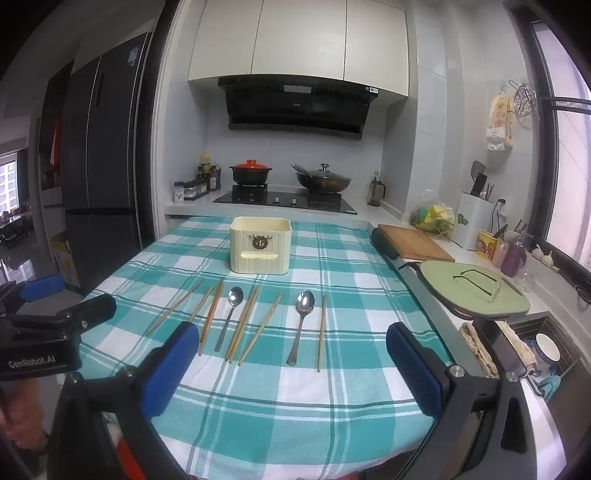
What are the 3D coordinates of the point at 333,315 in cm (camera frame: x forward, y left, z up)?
(47.1, -9.0, -12.9)

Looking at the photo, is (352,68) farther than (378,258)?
Yes

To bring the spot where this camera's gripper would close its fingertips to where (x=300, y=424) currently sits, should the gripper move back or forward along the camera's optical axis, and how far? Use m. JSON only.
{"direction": "forward", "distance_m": 0.112}

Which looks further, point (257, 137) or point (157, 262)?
point (257, 137)

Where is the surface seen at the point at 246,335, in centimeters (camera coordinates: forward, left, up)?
(39.8, 8.2, -14.7)

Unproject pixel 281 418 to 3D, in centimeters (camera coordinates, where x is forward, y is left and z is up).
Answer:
(24.9, 1.3, -21.9)

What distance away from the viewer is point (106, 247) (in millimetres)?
1060

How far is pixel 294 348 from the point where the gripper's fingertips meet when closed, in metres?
0.281

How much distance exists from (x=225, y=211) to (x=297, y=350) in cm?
81.6

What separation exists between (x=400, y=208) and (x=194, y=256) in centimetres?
104.0

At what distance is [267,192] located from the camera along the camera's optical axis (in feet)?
4.585

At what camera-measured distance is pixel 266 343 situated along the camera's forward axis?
38.5 cm

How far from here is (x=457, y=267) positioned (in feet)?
1.869

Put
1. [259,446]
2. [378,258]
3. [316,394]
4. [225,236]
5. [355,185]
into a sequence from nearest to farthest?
[259,446], [316,394], [378,258], [225,236], [355,185]

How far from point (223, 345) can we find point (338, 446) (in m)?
0.253

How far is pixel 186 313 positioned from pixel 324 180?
940 millimetres

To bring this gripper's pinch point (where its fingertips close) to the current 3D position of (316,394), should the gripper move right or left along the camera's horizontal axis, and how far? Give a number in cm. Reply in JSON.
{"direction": "right", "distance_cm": 3.5}

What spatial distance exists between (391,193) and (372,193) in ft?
0.555

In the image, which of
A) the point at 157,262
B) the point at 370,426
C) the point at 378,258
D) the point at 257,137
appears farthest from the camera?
the point at 257,137

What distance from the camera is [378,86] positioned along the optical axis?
900 millimetres

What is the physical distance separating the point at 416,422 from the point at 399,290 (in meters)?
0.398

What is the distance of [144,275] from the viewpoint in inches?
20.89

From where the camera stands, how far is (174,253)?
663mm

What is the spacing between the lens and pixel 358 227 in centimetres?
102.6

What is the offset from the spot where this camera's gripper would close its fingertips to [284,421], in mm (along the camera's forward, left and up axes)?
(115, 10, -185)

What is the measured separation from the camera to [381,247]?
80.1 centimetres
